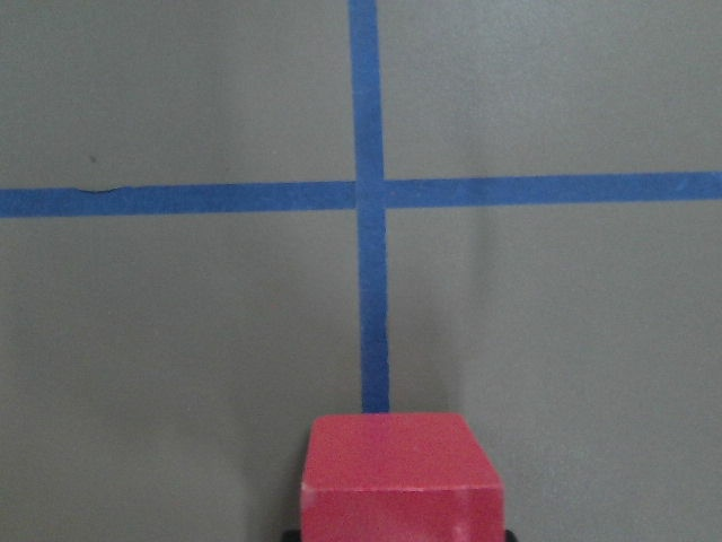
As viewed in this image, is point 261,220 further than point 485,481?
Yes

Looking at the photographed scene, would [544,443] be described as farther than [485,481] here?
Yes

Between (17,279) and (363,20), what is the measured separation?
153 mm

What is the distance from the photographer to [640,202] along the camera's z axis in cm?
18.5

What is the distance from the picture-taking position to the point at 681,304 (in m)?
0.185

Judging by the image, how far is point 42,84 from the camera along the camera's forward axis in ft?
0.604

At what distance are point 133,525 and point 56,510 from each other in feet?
0.092

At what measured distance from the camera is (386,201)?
185mm

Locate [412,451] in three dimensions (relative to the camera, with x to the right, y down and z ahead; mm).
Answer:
(14, 49, 144)

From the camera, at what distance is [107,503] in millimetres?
185

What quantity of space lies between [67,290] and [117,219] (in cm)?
3.1

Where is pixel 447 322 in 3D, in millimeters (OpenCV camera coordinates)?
(30, 17, 185)

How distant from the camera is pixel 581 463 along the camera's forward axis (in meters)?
0.186

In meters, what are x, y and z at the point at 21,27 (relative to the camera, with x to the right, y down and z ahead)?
(-0.120, -0.087, 0.184)

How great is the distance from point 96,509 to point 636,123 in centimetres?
23.5

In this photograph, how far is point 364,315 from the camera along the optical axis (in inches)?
7.29

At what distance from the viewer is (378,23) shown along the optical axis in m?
0.184

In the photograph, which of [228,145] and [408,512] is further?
[228,145]

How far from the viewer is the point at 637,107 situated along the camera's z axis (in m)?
0.185

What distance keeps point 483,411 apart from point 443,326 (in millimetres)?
33

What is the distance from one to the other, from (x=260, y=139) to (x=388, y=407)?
0.105 metres
